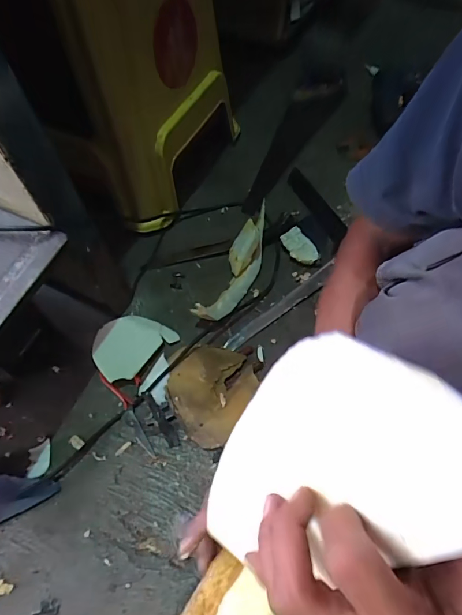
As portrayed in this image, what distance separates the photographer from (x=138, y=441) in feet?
1.888

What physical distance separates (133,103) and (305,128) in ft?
1.339

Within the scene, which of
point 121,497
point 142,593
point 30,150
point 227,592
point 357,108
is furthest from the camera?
point 357,108

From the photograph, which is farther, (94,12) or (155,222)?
(155,222)

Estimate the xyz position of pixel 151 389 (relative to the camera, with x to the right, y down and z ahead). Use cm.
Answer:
(-12.2, 12.6, 60.1)

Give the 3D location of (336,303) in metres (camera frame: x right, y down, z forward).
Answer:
(0.115, -0.004, 0.424)

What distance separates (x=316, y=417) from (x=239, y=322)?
0.470 m

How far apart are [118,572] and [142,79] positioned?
0.760 meters

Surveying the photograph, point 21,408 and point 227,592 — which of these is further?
point 21,408

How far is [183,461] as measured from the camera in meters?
0.566

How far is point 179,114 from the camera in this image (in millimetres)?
670

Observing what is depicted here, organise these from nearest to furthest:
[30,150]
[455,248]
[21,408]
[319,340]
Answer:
[319,340] → [455,248] → [30,150] → [21,408]

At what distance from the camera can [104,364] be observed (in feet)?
1.944

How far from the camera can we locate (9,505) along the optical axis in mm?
529

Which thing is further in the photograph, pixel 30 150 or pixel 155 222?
pixel 155 222

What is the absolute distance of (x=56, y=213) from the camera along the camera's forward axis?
49.5cm

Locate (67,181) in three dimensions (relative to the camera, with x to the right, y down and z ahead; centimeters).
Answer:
(-19.0, -14.6, 46.1)

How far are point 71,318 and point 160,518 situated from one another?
13.96 inches

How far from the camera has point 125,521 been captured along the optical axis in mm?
528

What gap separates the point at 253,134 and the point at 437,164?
72.9 centimetres

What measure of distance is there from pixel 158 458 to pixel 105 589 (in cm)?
16.4

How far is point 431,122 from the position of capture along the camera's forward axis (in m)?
0.267

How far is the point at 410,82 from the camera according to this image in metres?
0.930
